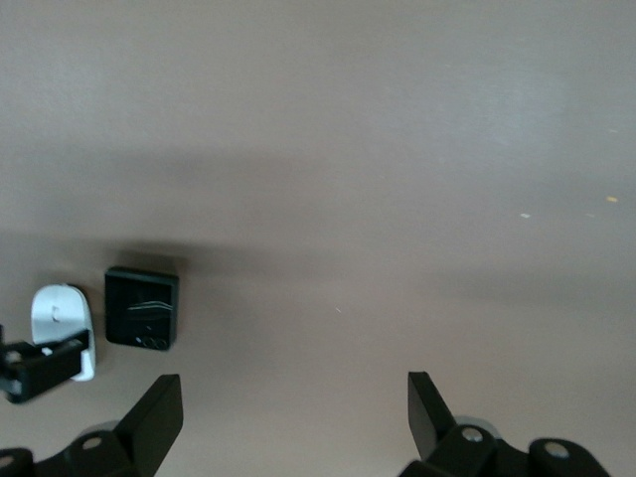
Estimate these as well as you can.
Q: Relative to the mouse, which way, left or right in the camera view, is the gripper's sideways misalignment?
A: right
Q: Should the camera pan left to bring the phone to the centre of the shot?
A: yes
Q: Of two statements, 'the phone is left of the centre' and 'the phone is right of the centre', which is false, the second or the first?
A: the second
Q: If you ran np.flipud on the photo, which side would the mouse appear on, right or left?
A: left
